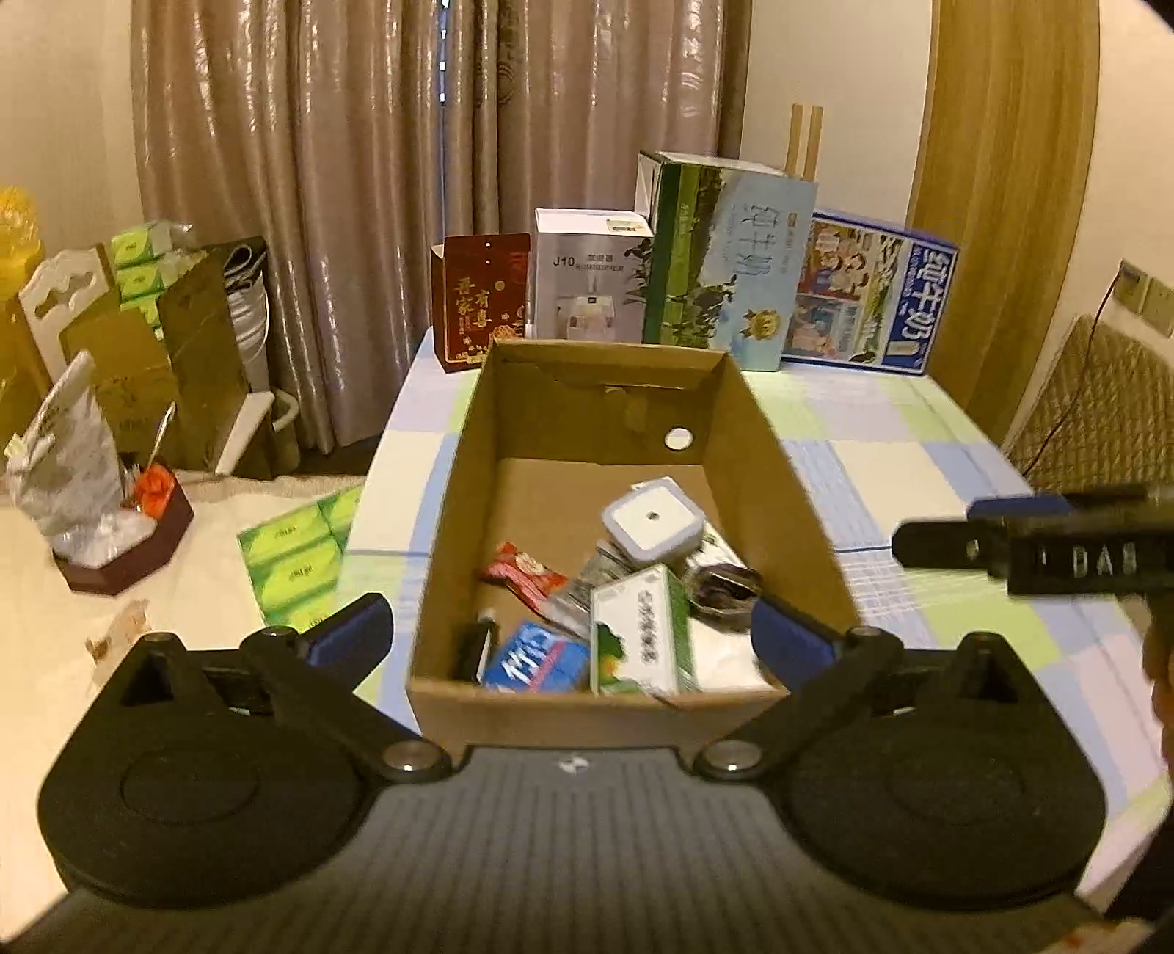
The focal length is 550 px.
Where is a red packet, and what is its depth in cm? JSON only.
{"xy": [478, 273], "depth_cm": 60.7}
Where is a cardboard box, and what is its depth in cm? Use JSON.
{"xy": [593, 256], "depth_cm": 60.2}
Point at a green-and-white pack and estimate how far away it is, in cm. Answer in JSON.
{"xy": [642, 650], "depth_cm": 30.0}
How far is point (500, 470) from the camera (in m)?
0.519
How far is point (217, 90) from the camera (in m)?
1.060
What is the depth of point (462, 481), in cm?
34.3
